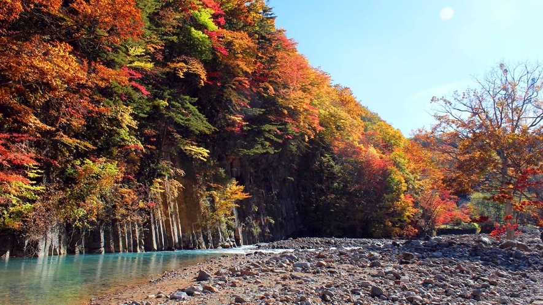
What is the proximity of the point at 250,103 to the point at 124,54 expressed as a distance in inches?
415

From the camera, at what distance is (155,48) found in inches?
671

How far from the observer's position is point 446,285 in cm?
680

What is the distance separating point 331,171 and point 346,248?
16.6 m

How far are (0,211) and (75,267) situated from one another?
3243 millimetres

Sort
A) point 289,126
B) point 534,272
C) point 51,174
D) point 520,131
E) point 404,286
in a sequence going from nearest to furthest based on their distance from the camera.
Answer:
point 404,286
point 534,272
point 51,174
point 520,131
point 289,126

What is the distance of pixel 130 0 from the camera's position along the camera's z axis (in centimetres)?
1196

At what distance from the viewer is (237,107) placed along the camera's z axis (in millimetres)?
21453

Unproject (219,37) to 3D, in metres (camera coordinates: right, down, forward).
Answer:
(-2.89, -6.41, 19.70)

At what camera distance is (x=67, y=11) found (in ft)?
39.0

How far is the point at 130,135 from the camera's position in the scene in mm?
14367

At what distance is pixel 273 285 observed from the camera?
6.76m

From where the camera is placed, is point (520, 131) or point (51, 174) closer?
point (51, 174)

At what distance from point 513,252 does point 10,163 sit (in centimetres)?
1593

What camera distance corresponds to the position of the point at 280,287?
6500mm

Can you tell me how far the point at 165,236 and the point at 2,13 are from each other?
10408 millimetres

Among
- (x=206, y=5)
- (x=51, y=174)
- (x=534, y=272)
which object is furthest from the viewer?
(x=206, y=5)

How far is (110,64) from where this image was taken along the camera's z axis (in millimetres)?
13648

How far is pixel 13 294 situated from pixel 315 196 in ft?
88.0

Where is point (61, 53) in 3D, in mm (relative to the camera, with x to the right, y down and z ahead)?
(-5692, -2688, 9648)

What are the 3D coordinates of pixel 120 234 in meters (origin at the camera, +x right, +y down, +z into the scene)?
(-6.02, 3.27, 14.20)

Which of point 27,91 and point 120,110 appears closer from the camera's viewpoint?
point 27,91

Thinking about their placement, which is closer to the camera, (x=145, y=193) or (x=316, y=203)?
(x=145, y=193)
